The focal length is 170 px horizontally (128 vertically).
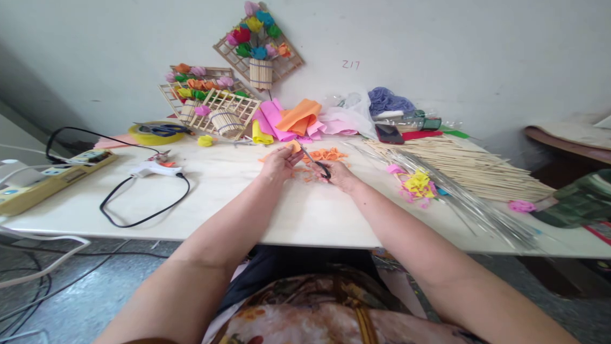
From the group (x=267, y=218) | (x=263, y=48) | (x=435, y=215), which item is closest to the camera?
(x=267, y=218)

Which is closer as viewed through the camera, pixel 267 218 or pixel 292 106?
pixel 267 218

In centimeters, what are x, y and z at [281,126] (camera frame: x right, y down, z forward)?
(-7.5, -18.8, 52.1)

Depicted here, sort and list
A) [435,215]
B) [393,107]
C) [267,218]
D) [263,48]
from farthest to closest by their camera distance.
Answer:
[393,107] > [263,48] > [435,215] > [267,218]

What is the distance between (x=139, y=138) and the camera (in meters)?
0.477

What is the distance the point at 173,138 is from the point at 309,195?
1.633 feet

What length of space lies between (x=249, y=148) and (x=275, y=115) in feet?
0.705

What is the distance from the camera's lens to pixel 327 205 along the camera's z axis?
34.0cm

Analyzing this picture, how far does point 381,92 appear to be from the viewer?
1.976ft

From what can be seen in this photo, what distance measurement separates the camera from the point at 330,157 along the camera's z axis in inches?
18.47

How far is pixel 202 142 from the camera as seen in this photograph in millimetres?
481

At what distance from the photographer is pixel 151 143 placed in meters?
0.487

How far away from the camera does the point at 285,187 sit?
1.246 feet

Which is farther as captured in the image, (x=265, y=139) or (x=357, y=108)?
(x=357, y=108)

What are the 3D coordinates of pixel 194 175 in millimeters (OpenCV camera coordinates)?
(-258, 11, 394)

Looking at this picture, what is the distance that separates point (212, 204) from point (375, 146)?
0.498 m

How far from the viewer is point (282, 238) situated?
0.945 ft

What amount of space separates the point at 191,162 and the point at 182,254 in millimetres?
316

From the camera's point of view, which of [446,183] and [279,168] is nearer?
[279,168]

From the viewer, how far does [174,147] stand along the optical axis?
0.492 meters

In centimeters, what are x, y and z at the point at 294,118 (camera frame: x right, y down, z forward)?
(-3.6, -23.4, 54.2)

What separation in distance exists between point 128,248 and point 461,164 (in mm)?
1631

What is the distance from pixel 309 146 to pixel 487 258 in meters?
1.558
